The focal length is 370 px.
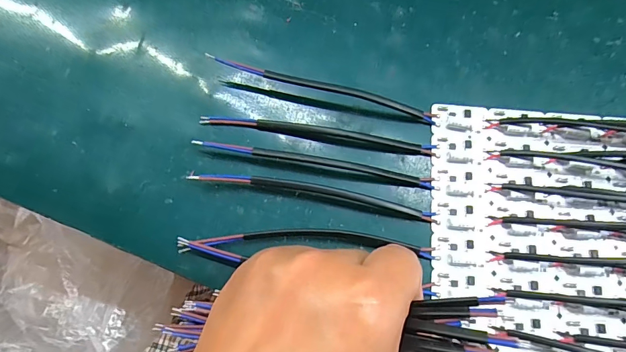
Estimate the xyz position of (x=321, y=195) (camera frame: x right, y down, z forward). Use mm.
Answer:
(5, 11, 217)

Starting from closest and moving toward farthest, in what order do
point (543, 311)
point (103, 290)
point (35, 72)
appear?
point (543, 311)
point (35, 72)
point (103, 290)

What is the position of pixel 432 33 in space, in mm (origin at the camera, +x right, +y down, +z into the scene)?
(77, -92, 243)

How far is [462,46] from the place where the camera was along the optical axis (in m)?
0.24

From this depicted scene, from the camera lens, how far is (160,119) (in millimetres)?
228

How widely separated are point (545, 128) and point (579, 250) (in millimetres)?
74

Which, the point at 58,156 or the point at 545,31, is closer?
the point at 58,156

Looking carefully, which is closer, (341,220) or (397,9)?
(341,220)

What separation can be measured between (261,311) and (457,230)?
0.13 meters

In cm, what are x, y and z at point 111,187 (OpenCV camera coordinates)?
(-11.6, 0.7, 21.6)

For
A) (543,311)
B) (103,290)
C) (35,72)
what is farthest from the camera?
(103,290)

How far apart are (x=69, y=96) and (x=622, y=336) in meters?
0.34

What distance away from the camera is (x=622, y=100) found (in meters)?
0.24

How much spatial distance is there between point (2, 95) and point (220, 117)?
13.7 cm

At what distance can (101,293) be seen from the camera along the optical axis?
378mm

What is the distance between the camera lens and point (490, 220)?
0.21 metres

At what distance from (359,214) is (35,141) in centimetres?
19.6

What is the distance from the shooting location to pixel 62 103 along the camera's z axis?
0.23 m

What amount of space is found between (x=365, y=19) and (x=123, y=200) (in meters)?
0.19

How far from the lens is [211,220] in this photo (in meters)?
0.21

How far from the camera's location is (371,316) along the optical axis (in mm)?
122

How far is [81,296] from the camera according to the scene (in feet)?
1.19

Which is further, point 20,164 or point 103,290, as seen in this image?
point 103,290
